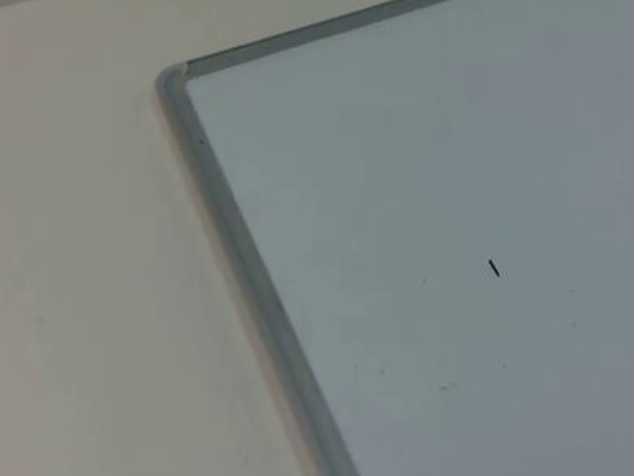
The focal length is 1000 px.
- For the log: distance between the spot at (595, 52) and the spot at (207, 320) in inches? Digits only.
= 11.5
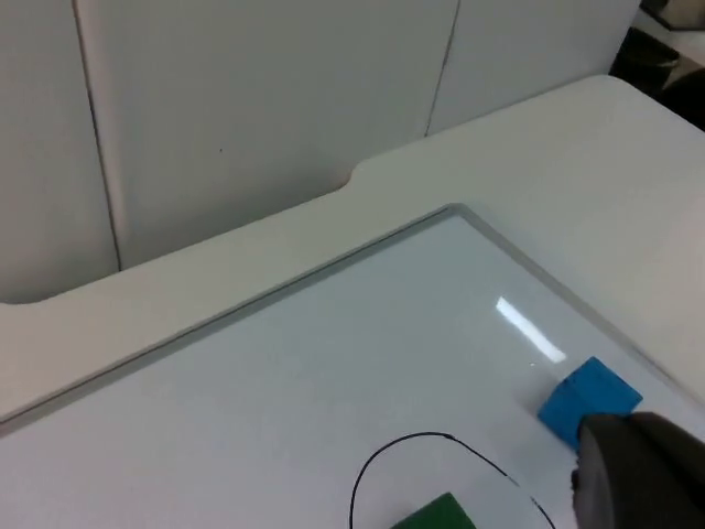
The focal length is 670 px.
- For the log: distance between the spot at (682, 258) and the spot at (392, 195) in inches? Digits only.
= 12.8
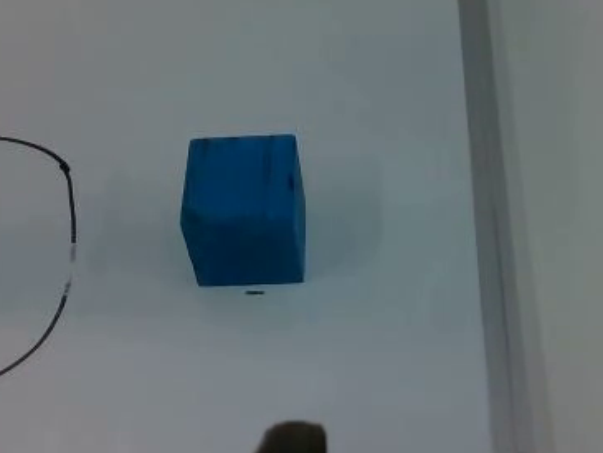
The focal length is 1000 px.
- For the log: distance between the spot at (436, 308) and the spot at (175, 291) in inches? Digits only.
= 4.7
